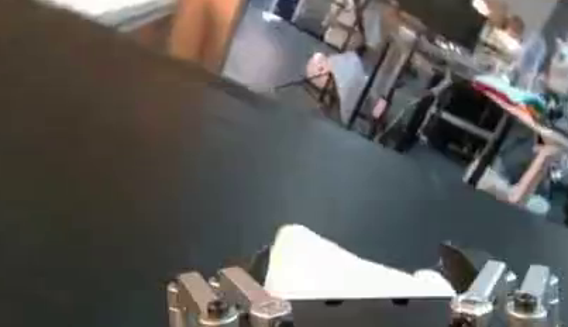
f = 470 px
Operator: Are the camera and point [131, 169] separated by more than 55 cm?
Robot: no
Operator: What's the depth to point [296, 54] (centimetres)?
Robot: The camera is 501.1 cm from point [296, 54].
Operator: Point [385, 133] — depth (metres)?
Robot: Looks like 2.472 m.
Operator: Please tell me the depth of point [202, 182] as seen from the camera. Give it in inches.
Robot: It's about 14.6 in away.
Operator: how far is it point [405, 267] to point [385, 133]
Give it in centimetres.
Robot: That's roughly 215.5 cm.
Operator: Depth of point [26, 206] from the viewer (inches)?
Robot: About 10.9 in.
